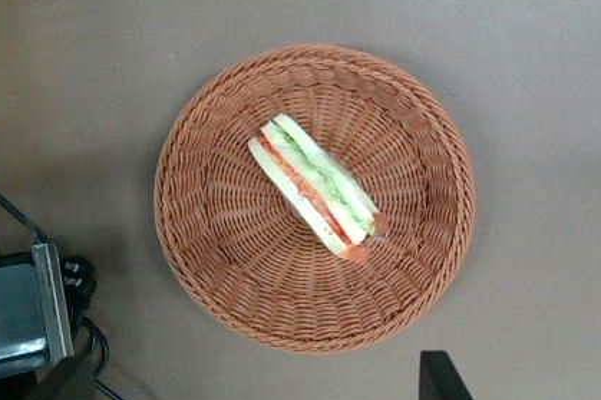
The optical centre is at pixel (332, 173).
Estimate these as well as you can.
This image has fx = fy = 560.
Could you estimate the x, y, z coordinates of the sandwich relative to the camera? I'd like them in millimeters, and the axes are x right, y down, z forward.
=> (-12, 11, 463)
